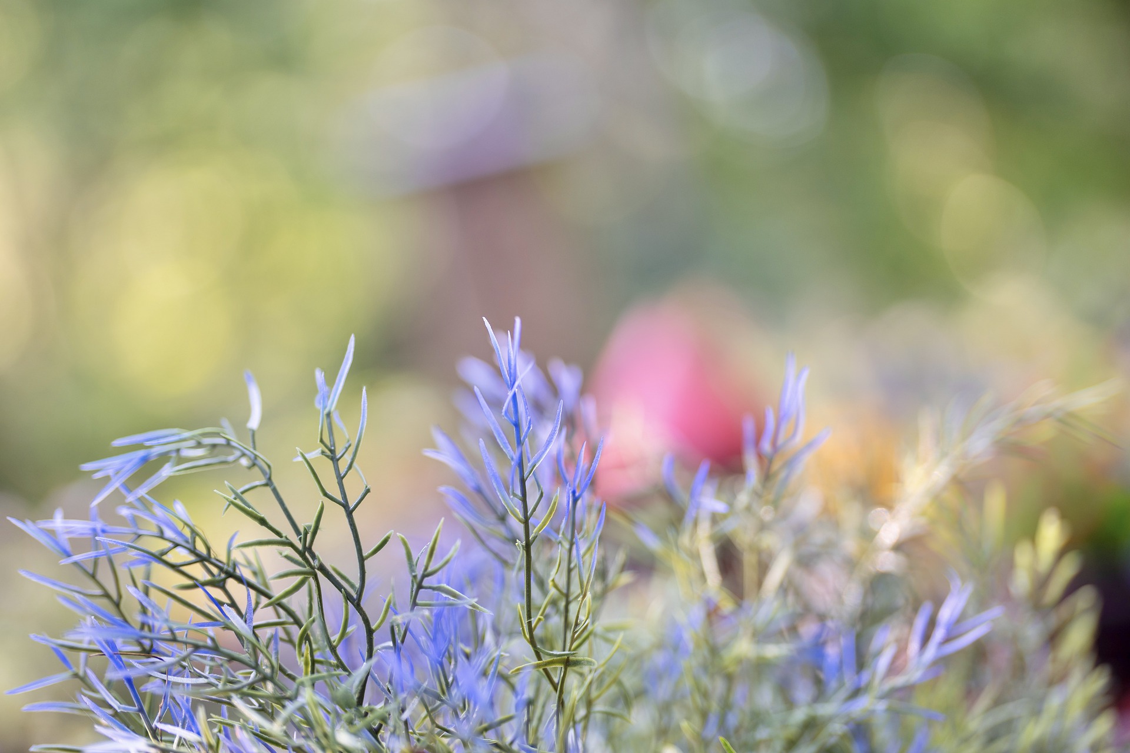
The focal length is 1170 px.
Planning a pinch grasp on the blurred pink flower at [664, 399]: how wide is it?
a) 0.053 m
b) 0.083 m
a)
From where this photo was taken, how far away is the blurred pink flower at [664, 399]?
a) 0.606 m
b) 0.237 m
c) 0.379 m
c)
